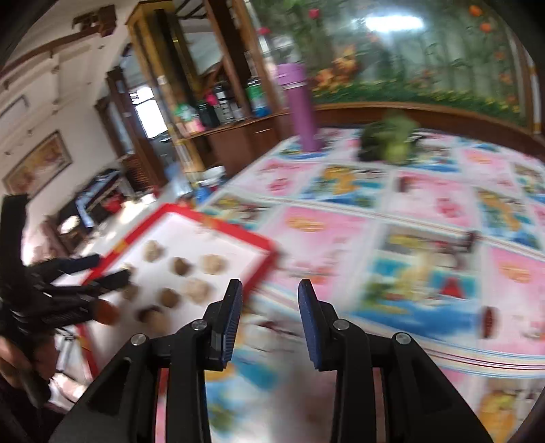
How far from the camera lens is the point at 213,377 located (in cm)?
14.7

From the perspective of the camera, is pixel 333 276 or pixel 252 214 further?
pixel 252 214

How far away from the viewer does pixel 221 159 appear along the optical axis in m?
1.687

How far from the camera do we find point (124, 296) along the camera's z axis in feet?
0.763

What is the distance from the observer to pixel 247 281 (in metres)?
0.201

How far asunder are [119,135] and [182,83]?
2898 mm

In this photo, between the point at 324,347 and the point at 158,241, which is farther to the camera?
the point at 158,241

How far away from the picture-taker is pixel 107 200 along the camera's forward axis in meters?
3.117

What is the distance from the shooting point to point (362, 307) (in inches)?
6.42

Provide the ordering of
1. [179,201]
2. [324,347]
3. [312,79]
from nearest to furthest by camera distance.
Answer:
[324,347]
[312,79]
[179,201]

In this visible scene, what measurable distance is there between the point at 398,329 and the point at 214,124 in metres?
1.782

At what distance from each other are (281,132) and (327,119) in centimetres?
37.8

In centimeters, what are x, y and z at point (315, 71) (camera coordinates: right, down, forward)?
(28.2, -99.2, 100.8)

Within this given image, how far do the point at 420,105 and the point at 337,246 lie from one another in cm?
114.8

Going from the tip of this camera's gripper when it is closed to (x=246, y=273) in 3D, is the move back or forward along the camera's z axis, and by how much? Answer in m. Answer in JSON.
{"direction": "forward", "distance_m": 0.102}

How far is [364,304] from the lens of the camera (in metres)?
0.165

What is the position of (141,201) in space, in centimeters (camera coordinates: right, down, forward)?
(-225.2, -50.5, 315.6)

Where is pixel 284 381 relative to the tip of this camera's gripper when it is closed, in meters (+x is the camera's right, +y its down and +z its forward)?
(0.010, 0.081, 0.004)

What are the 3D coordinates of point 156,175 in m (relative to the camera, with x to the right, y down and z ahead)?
(-2.000, -0.962, 3.217)

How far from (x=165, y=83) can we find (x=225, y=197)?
1956mm

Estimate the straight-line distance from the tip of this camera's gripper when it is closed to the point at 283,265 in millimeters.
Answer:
103

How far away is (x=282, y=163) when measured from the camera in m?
0.461

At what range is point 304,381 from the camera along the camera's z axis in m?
0.129

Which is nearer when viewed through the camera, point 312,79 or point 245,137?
point 312,79

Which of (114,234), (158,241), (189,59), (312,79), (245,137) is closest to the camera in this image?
(158,241)

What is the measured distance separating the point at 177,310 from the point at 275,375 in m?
0.129

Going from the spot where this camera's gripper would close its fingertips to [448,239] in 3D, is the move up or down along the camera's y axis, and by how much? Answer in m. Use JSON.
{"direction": "up", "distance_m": 0.027}
